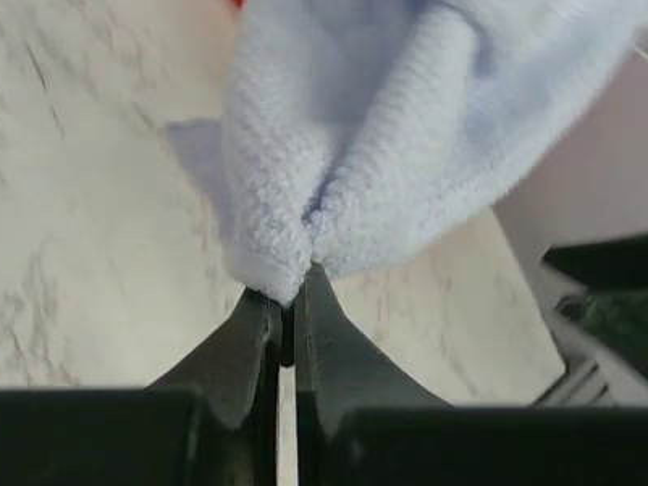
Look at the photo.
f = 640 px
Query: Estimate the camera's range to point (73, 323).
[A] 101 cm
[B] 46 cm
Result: [B]
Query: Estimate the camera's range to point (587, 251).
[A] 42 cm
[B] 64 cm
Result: [A]
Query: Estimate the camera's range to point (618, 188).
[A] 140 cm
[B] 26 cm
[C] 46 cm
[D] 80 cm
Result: [D]
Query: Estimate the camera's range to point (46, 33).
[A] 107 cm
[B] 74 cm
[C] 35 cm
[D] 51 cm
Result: [D]
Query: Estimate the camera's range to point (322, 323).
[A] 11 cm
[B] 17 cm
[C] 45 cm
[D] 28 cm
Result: [A]
